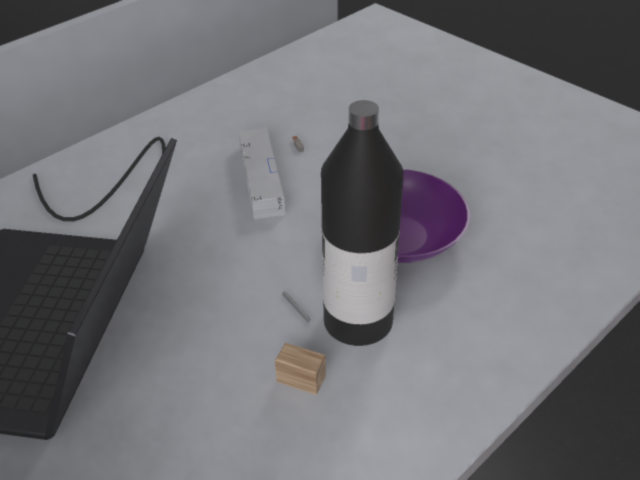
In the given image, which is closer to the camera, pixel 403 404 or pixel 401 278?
pixel 403 404

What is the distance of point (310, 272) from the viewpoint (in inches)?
40.31

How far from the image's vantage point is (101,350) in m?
0.93

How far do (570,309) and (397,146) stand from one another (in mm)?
411

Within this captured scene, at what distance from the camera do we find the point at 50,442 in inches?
32.80

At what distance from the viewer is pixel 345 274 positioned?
850 mm

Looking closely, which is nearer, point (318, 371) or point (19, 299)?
point (318, 371)

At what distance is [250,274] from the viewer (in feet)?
3.36

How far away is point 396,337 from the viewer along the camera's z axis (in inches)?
36.87

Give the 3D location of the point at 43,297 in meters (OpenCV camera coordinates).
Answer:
(-0.357, 0.074, 0.979)

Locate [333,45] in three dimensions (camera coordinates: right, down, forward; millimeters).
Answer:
(27, -383, 1496)

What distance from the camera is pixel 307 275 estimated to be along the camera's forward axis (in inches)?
40.14

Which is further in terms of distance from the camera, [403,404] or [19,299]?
[19,299]

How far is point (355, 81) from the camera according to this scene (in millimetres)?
1392

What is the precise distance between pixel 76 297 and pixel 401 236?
1.461 ft

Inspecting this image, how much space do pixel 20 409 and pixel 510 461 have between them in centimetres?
121.9

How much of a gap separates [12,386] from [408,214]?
573 mm
